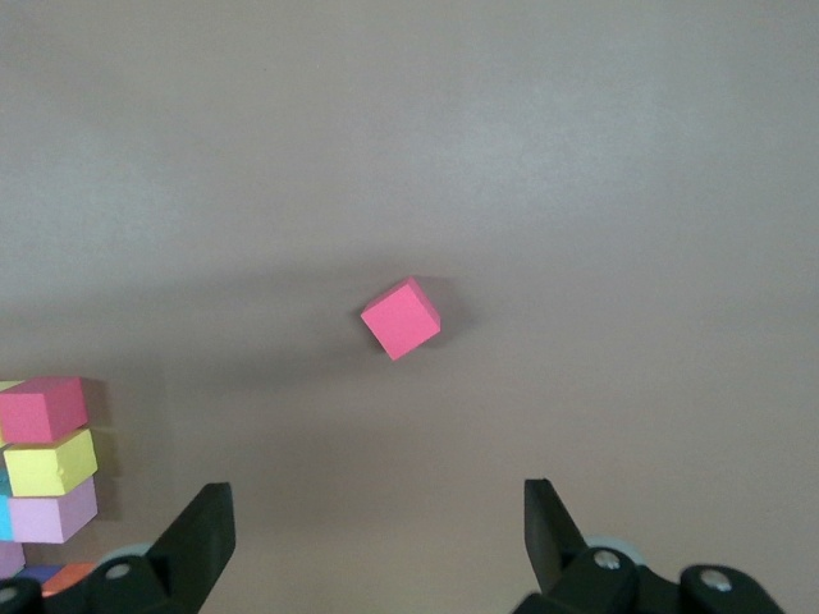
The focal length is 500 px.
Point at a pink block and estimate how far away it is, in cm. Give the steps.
Pixel: (402, 319)
Edge pixels: (376, 336), (429, 300)
Span in the image = sqrt((429 - 376)^2 + (336 - 300)^2) = 64 px
Physical span ≈ 6.7 cm
Depth = focal length * physical span / span in the image = 500 * 6.7 / 64 = 52.3 cm
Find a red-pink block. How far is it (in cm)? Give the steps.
Pixel: (44, 408)
Edge pixels: (44, 377), (44, 443)
Span in the image = 443 - 377 = 66 px
Physical span ≈ 8.0 cm
Depth = focal length * physical span / span in the image = 500 * 8.0 / 66 = 60.6 cm
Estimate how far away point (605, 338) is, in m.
0.560
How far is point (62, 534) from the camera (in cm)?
59.1
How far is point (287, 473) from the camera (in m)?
0.623
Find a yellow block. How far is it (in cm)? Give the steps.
Pixel: (44, 470)
Edge pixels: (47, 443), (59, 496)
Span in the image = sqrt((59 - 47)^2 + (496 - 443)^2) = 54 px
Physical span ≈ 6.5 cm
Depth = focal length * physical span / span in the image = 500 * 6.5 / 54 = 60.2 cm
